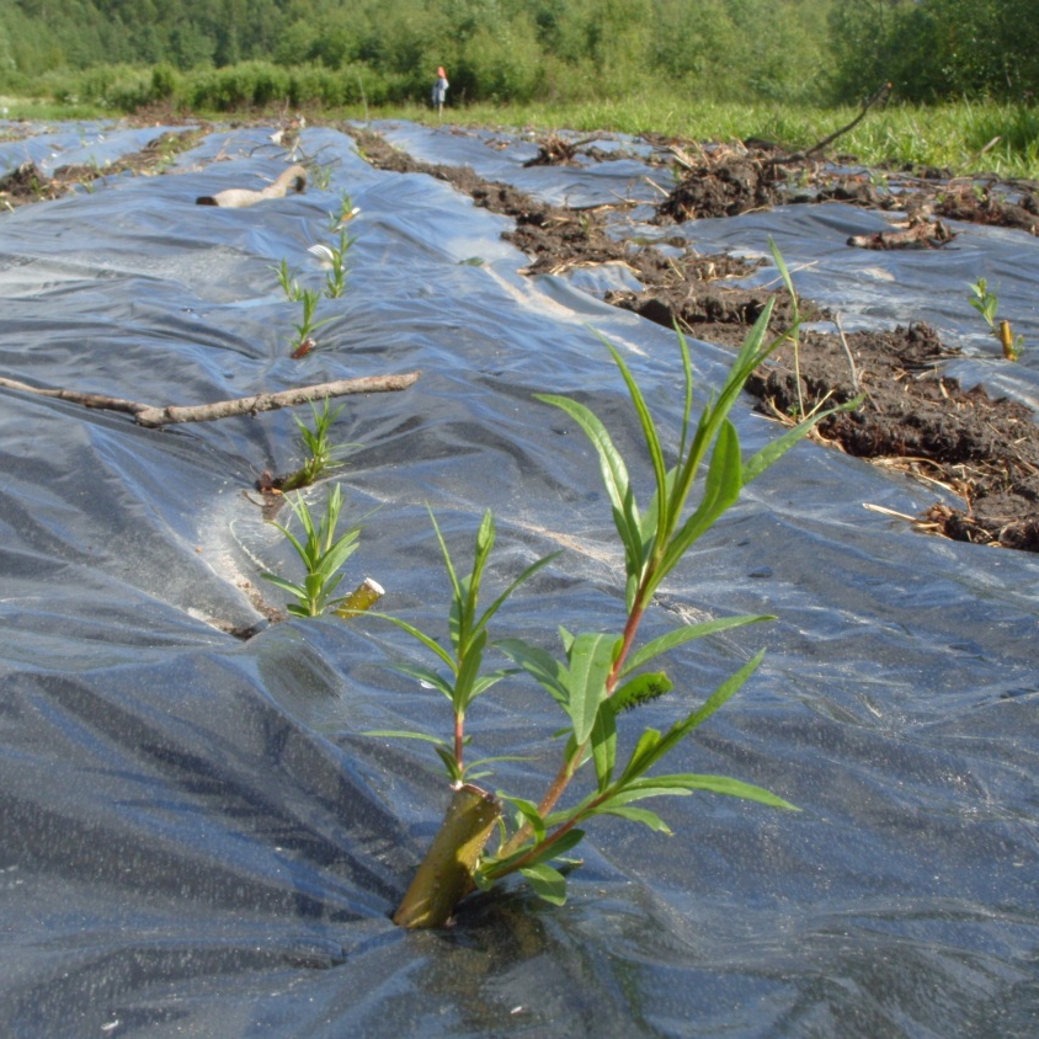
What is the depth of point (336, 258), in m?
5.621
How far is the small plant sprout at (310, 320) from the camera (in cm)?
480.7
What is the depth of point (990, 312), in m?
5.113
